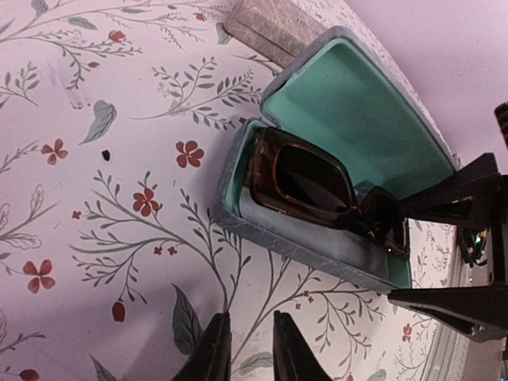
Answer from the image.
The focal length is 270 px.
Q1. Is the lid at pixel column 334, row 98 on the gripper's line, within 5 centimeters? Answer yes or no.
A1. No

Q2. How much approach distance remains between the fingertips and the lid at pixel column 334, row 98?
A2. The lid at pixel column 334, row 98: 8 centimeters.

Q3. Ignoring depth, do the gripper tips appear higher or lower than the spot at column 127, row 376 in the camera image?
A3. In the camera image, the gripper tips appear higher than the spot at column 127, row 376.

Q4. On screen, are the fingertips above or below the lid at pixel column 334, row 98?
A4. In the 2D image, the fingertips are below the lid at pixel column 334, row 98.

